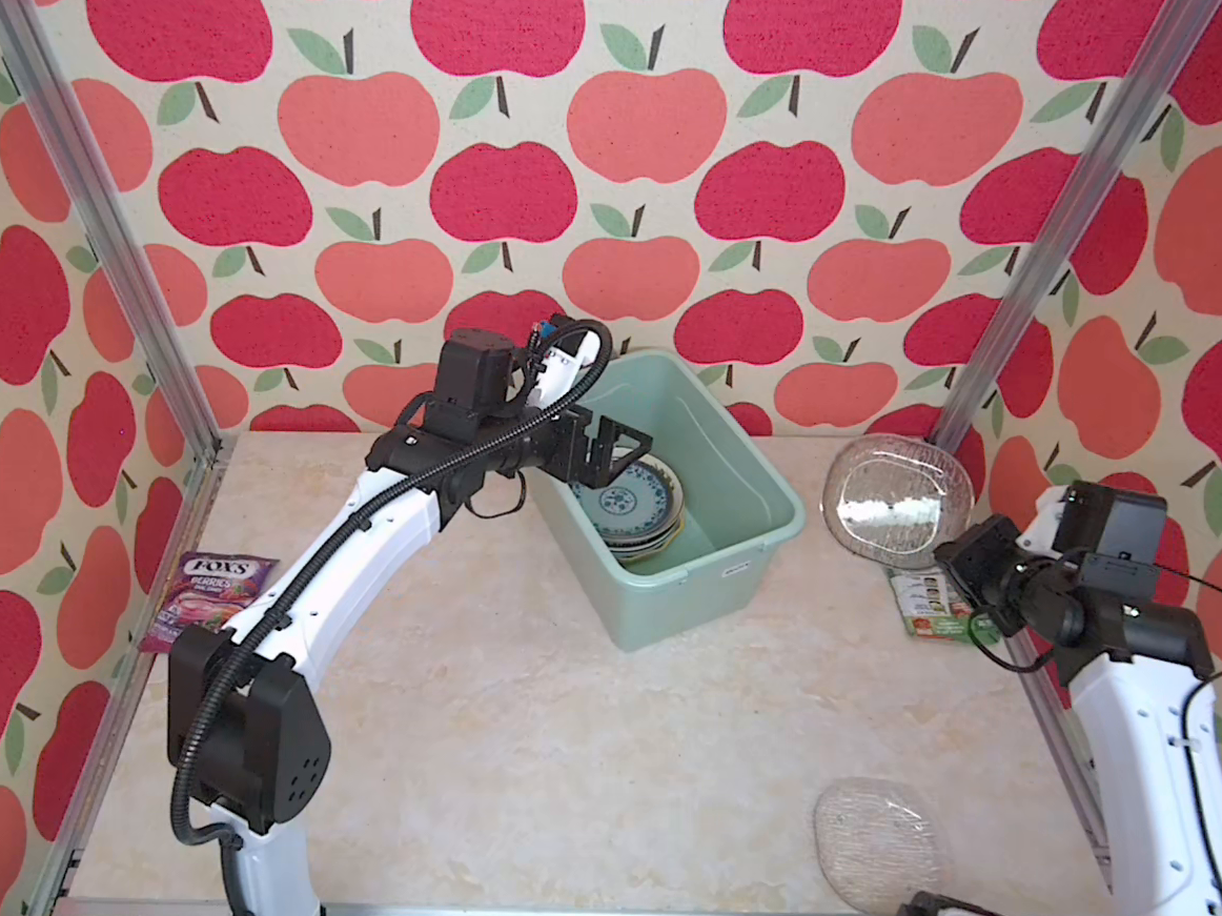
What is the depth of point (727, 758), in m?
0.91
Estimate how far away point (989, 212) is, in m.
0.98
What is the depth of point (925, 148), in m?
0.92
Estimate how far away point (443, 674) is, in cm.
97.3
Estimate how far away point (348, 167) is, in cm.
94.2
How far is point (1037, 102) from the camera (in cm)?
88.2
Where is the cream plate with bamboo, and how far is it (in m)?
(666, 542), 1.073 m
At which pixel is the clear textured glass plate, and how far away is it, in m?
(840, 826), 0.854 m
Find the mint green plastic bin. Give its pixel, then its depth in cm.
(740, 504), 98.7 cm
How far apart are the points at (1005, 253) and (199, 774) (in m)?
1.12
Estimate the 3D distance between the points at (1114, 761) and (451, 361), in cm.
53.4
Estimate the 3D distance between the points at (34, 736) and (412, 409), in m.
0.59
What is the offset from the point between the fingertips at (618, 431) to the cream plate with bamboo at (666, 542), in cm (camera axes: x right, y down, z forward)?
9.6, 12.5, 27.3
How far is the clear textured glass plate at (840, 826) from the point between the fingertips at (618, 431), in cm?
50.3
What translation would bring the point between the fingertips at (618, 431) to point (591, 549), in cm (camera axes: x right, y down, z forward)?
-2.3, 12.5, 6.8
